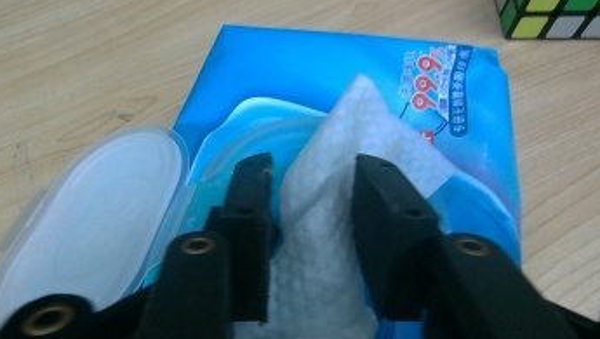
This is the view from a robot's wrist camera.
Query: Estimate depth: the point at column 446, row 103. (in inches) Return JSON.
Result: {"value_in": 5.3}
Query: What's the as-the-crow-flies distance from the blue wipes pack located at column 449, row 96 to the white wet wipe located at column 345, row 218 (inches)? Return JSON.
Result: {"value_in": 2.6}
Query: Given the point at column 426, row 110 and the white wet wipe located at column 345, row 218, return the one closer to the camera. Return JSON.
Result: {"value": "white wet wipe located at column 345, row 218"}
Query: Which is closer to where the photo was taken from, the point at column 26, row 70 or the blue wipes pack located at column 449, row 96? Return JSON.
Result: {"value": "blue wipes pack located at column 449, row 96"}
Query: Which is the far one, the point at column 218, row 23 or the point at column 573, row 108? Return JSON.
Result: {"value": "point at column 218, row 23"}
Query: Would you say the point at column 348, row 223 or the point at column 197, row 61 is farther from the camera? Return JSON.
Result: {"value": "point at column 197, row 61"}
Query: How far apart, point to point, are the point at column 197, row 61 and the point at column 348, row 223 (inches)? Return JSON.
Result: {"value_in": 7.1}
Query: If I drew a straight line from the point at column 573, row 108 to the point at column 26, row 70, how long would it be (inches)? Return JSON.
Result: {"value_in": 13.0}
